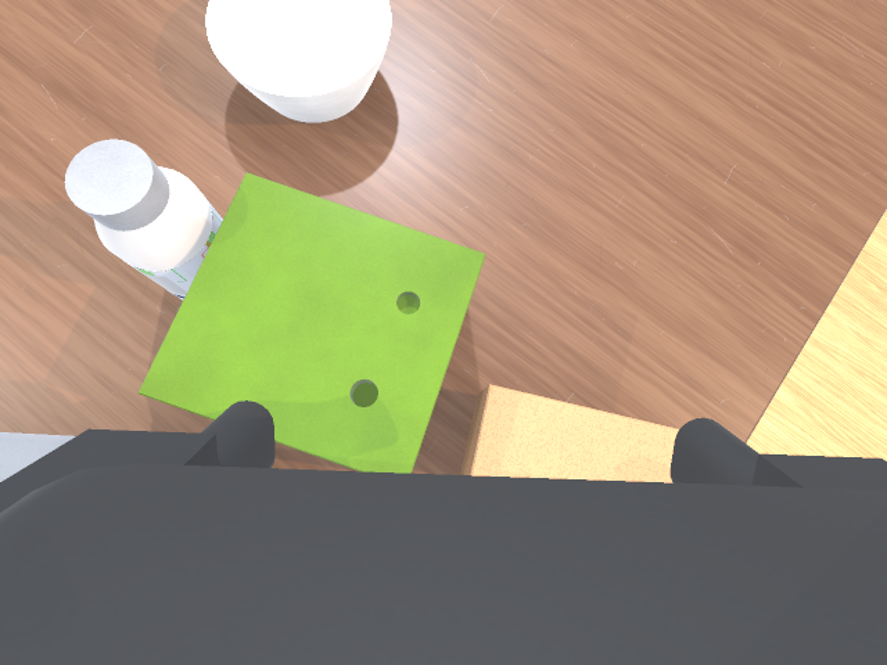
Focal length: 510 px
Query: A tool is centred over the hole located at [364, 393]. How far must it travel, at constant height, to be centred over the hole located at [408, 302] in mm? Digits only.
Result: 39
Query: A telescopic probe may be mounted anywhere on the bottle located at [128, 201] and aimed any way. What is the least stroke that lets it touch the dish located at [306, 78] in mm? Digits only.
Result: 65
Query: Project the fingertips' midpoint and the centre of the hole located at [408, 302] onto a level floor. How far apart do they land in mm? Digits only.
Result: 59
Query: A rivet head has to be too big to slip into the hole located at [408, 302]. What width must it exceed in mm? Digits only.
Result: 9
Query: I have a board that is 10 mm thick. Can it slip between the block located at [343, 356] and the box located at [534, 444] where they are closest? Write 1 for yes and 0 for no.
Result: 1
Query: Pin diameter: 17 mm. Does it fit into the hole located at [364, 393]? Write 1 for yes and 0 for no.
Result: 0
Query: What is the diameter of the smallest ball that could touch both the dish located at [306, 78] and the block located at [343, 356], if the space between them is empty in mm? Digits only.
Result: 62
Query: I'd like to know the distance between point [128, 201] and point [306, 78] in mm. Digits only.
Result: 156
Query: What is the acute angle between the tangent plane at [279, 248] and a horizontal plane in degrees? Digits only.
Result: 0
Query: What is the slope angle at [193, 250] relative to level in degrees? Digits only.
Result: 89
